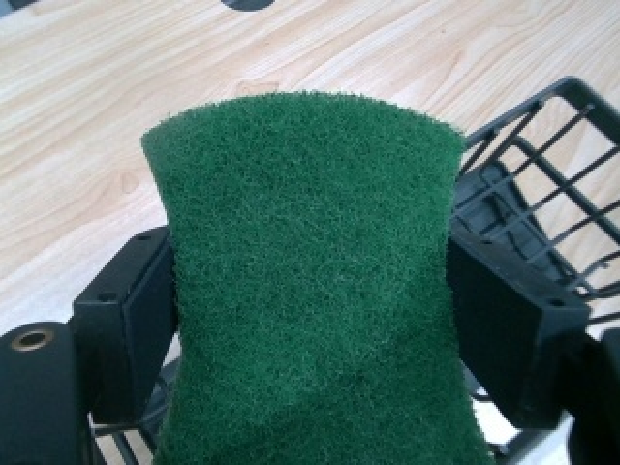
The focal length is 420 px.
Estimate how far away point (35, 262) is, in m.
0.240
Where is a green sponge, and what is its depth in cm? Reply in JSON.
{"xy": [305, 177], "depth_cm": 8.1}
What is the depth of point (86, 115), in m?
0.280
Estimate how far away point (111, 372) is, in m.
0.070
